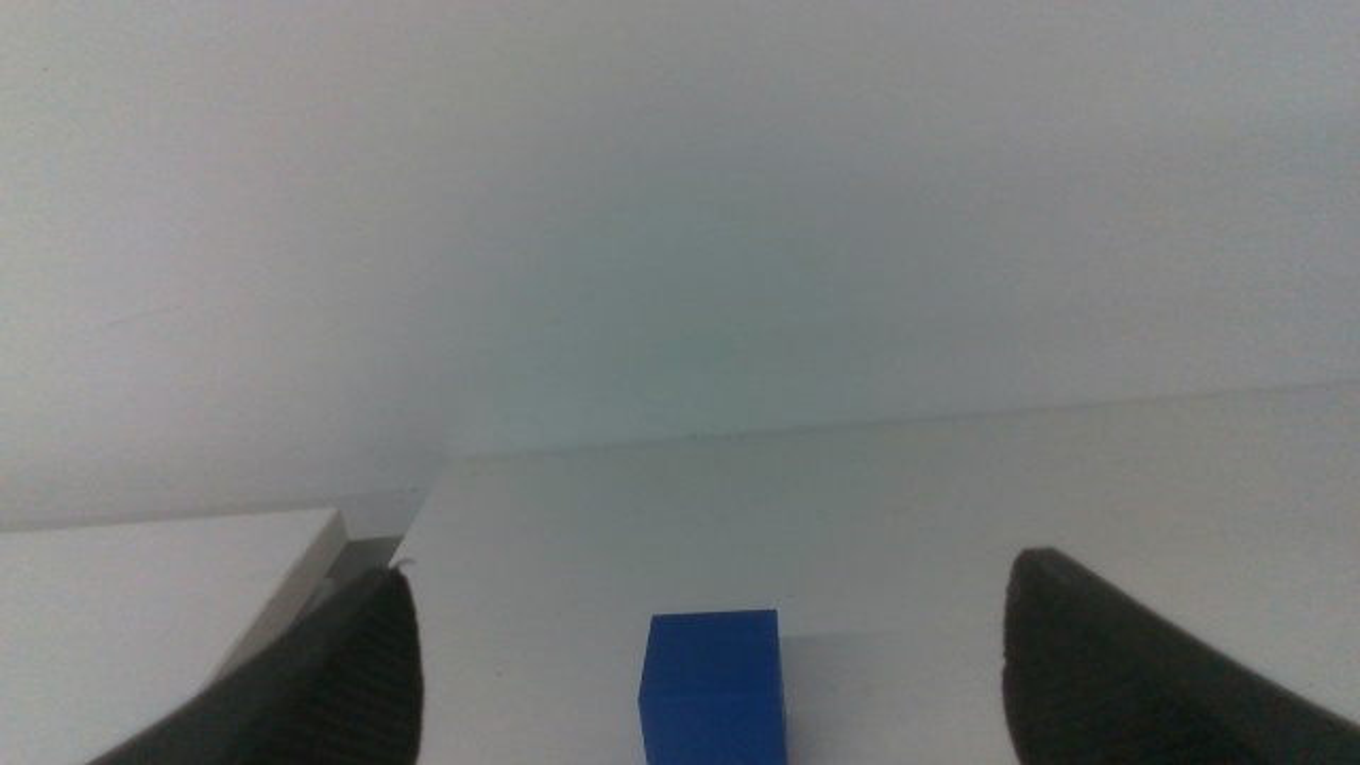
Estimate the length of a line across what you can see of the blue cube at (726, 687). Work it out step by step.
Physical size ≈ 5.0 cm
Endpoints: (640, 687), (780, 687)
Apparent size = 780 - 640 = 140 px
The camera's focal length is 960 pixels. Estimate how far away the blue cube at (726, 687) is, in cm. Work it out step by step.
Distance from the camera = focal length · physical size / apparent size = 960 · 5.0 / 140 = 34.3 cm
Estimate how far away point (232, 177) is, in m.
0.59
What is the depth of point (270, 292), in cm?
61.9
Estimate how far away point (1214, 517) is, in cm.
49.7
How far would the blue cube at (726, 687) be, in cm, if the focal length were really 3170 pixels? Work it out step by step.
Distance from the camera = focal length · physical size / apparent size = 3170 · 5.0 / 140 = 113.2 cm
